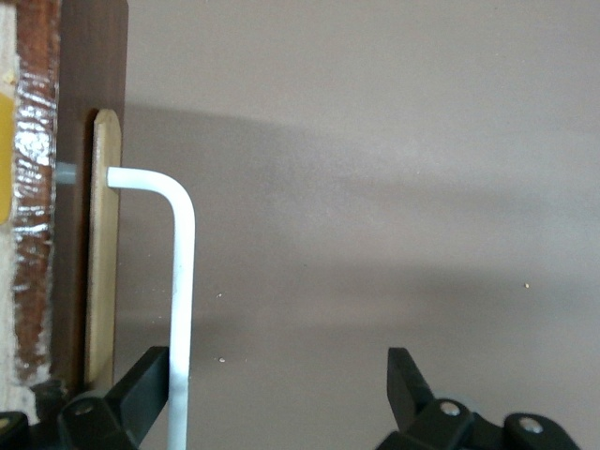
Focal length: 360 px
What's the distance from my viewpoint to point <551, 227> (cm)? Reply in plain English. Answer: The distance between the lens and point <551, 227> is 38.6 centimeters.
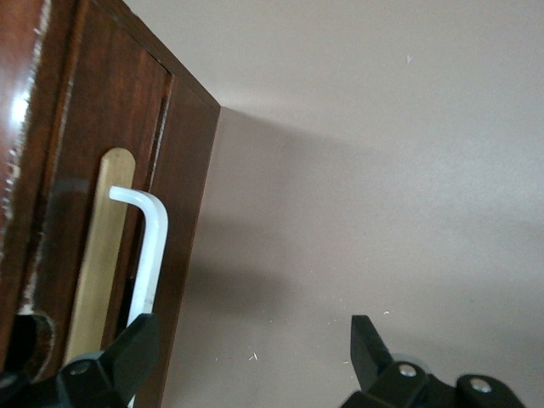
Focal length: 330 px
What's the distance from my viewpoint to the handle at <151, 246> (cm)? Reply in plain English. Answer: The distance between the lens and the handle at <151, 246> is 17.4 centimeters.
